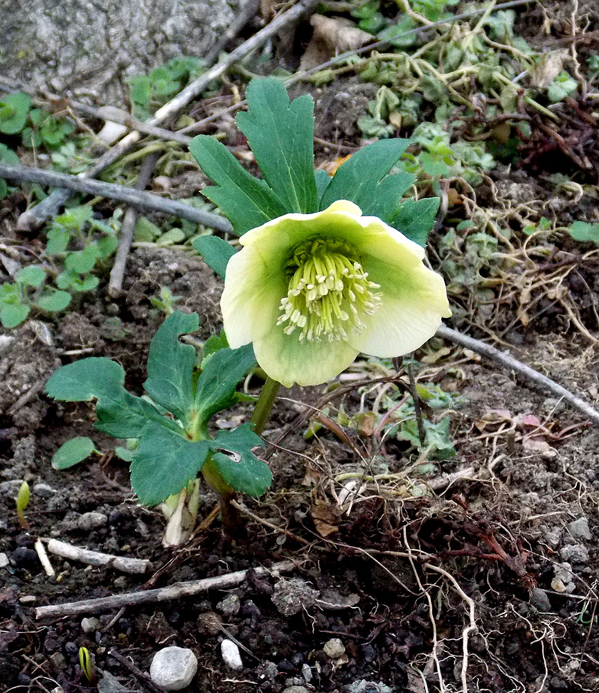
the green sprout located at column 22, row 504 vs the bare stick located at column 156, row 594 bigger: The bare stick.
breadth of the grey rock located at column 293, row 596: 0.6 in.
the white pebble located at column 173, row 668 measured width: 0.6 in.
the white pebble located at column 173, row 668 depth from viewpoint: 11.8 in.
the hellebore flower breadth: 2.5 in.
